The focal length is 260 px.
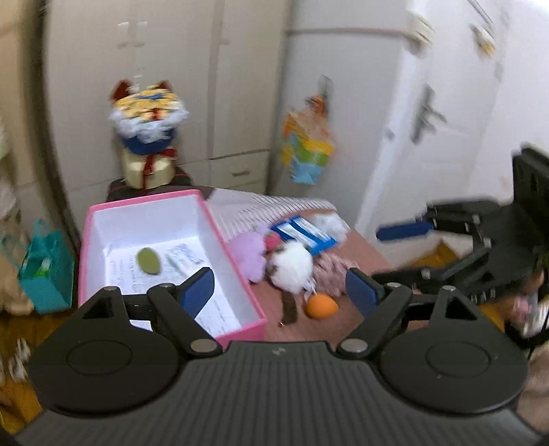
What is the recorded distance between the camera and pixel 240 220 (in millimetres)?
574

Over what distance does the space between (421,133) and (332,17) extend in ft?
1.93

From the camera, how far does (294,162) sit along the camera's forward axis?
1.01m

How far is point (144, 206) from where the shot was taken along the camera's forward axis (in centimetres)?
41.2

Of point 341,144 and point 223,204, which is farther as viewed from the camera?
point 341,144

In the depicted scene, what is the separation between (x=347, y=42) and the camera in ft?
2.58

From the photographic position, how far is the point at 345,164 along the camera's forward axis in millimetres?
947

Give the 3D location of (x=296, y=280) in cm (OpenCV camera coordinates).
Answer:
(3.1, 11.1, 40.1)

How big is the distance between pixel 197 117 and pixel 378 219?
0.90m

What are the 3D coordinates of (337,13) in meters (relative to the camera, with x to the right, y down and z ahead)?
(0.239, -0.791, 0.774)

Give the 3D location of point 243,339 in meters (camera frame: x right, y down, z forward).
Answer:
(-0.036, 0.137, 0.247)

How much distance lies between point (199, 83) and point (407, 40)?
2.680ft

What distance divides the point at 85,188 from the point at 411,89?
1309 mm

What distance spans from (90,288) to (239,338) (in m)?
0.22

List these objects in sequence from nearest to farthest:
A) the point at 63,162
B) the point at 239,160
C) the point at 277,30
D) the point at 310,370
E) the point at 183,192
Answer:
the point at 310,370, the point at 183,192, the point at 63,162, the point at 277,30, the point at 239,160

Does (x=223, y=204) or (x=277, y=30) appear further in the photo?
(x=277, y=30)

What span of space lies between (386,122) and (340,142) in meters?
0.23

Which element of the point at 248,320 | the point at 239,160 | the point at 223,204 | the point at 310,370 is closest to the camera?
the point at 310,370

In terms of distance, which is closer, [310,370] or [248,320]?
[310,370]

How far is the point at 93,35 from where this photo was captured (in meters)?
0.57

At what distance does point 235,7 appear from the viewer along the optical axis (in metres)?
0.82

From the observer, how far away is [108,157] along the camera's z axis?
875mm

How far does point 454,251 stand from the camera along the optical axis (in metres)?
1.47
